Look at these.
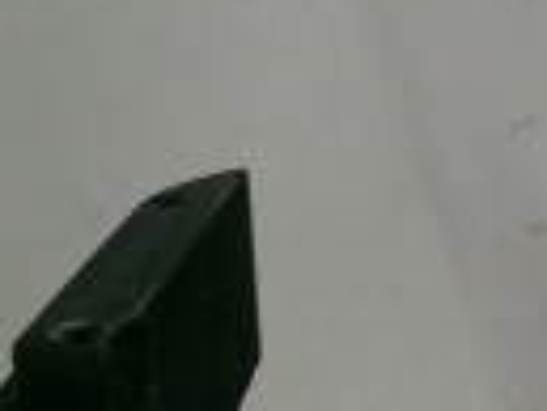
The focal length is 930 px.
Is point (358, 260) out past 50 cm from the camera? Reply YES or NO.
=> NO
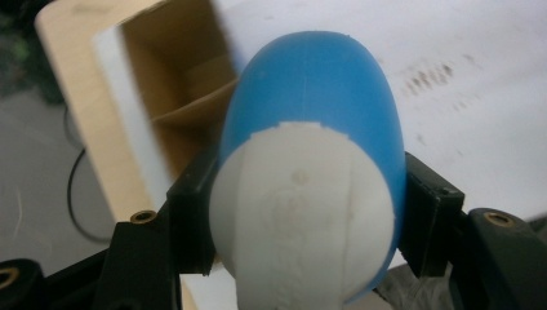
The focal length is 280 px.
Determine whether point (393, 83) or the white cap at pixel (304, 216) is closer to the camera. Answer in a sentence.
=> In this photo, of point (393, 83) and the white cap at pixel (304, 216), the one closer to the camera is the white cap at pixel (304, 216).
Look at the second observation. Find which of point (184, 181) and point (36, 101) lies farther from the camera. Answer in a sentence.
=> Between point (36, 101) and point (184, 181), the one that lies farther from the camera is point (36, 101).
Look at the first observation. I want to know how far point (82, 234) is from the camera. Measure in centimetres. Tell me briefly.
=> The camera is separated from point (82, 234) by 24.6 cm.
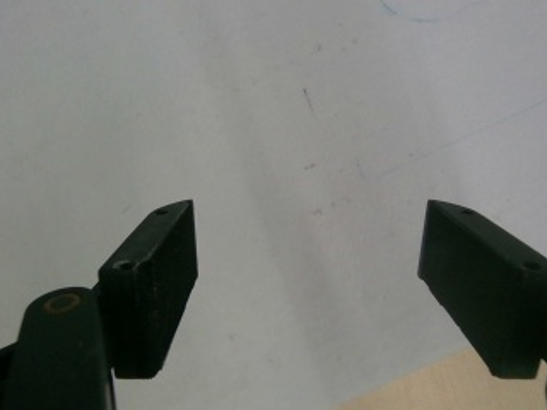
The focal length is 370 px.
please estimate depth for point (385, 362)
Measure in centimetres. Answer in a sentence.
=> Seen from the camera, point (385, 362) lies at a depth of 22.8 cm.
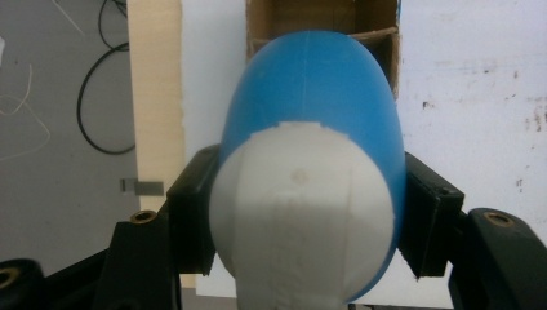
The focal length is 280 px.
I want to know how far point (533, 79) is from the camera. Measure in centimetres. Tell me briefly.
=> Point (533, 79) has a depth from the camera of 31.5 cm.
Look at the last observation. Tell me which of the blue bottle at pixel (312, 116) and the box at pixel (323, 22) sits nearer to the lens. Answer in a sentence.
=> Checking the blue bottle at pixel (312, 116) against the box at pixel (323, 22), the one with less depth is the blue bottle.
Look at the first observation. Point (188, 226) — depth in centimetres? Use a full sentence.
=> The distance from the camera to point (188, 226) comes out to 9.1 cm.
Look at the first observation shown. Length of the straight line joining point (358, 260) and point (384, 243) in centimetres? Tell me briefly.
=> Point (358, 260) and point (384, 243) sit about 0.8 cm from each other.
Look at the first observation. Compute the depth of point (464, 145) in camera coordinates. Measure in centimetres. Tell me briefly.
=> The distance between the lens and point (464, 145) is 23.2 cm.
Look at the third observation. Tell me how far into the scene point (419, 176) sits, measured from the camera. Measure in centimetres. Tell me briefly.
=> The distance from the camera to point (419, 176) is 22.5 cm.
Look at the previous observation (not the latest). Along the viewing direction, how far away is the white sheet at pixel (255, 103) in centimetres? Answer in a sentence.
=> The white sheet at pixel (255, 103) has a depth from the camera of 21.9 cm.
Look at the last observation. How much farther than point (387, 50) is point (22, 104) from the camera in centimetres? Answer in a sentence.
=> Point (22, 104) is farther from the camera than point (387, 50) by 99.2 cm.
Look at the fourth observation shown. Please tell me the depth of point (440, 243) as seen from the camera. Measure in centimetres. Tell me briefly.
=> Along the camera's viewing axis, point (440, 243) is 7.5 cm out.
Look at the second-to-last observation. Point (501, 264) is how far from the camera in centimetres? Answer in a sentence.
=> The estimated depth of point (501, 264) from the camera is 7.2 cm.
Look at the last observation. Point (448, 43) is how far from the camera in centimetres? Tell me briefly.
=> Point (448, 43) sits 32.2 cm from the camera.
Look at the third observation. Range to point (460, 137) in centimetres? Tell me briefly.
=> From the lens, point (460, 137) is about 22.6 cm away.
